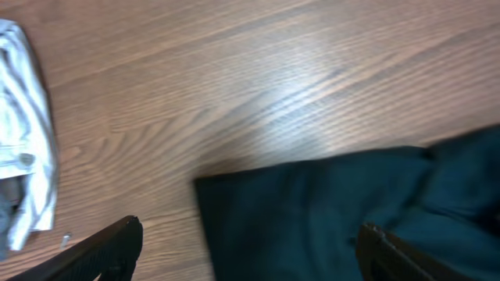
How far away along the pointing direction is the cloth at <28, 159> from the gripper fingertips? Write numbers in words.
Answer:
Twenty centimetres.
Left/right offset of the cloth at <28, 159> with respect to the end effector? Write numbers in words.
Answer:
Left: twenty-eight centimetres.
